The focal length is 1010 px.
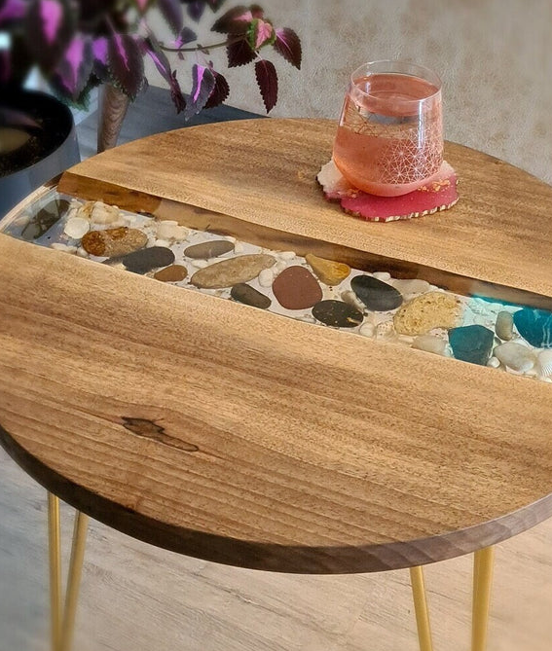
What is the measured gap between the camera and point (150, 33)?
0.42 meters

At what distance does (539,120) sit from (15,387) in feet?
1.15

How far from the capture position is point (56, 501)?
0.53 metres

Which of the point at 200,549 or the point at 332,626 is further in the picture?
the point at 332,626

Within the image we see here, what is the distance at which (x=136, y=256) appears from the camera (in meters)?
0.56

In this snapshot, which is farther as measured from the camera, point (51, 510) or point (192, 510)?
point (51, 510)

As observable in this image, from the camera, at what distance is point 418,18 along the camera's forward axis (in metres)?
0.59

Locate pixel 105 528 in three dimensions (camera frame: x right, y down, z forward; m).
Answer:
(-0.09, 0.11, 0.54)

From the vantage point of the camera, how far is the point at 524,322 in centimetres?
53

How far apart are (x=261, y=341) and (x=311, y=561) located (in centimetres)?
13

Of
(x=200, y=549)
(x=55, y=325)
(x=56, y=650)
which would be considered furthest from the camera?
(x=56, y=650)

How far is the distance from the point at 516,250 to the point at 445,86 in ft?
0.34

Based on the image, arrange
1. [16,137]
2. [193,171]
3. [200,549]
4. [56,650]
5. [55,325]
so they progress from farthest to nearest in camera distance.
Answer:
[56,650]
[193,171]
[55,325]
[200,549]
[16,137]

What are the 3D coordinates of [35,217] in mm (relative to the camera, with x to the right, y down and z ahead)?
(-128, -57, 539)

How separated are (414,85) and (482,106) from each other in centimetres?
6

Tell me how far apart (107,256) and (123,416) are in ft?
0.39

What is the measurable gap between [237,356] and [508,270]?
0.53ft

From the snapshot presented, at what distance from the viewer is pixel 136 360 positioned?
0.50 m

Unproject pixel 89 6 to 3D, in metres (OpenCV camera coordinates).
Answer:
(-0.06, -0.10, 0.33)

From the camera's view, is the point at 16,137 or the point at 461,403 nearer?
the point at 16,137

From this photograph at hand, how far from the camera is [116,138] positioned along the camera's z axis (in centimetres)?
58

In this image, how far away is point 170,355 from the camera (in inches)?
20.0

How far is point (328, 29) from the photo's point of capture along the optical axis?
0.57m
